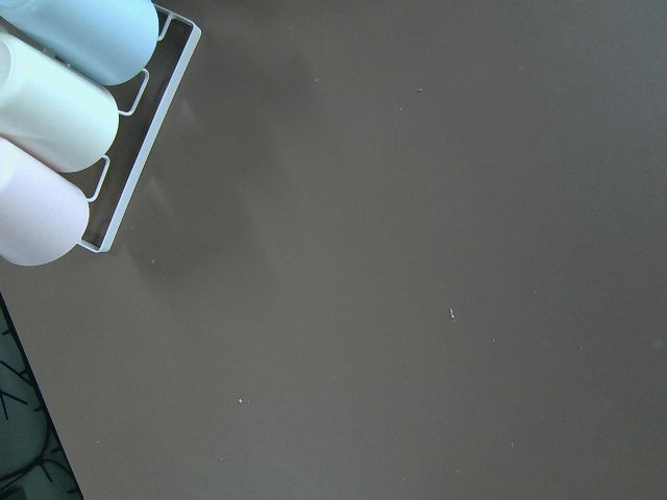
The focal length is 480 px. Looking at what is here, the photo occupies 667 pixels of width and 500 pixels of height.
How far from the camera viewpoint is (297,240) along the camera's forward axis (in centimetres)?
43.1

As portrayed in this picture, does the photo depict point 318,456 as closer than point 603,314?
No

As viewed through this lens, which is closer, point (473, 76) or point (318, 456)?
point (473, 76)

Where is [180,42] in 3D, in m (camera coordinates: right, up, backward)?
(-0.139, 0.191, -0.438)

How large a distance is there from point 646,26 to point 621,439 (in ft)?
1.10

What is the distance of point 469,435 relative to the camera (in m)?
0.41

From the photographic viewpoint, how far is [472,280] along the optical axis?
16.17 inches

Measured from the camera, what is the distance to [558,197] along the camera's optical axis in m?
0.40

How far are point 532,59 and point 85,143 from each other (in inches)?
13.90

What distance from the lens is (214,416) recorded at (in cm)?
44.8

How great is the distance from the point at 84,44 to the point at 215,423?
1.075 feet

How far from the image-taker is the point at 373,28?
0.41 metres

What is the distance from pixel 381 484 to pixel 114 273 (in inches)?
12.31

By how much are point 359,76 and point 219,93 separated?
0.415 feet

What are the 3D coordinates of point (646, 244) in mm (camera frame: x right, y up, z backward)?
(252, 7, -390)

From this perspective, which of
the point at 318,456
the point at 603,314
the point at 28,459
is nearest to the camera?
the point at 603,314

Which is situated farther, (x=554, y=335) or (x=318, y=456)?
(x=318, y=456)

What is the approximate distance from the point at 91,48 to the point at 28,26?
37 millimetres

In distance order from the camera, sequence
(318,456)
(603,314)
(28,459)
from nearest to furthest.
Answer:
(603,314), (318,456), (28,459)

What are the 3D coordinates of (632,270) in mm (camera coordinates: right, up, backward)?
(242, -14, -392)

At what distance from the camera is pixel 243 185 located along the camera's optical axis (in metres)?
0.44

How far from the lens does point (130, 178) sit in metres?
0.44

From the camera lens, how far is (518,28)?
0.40m
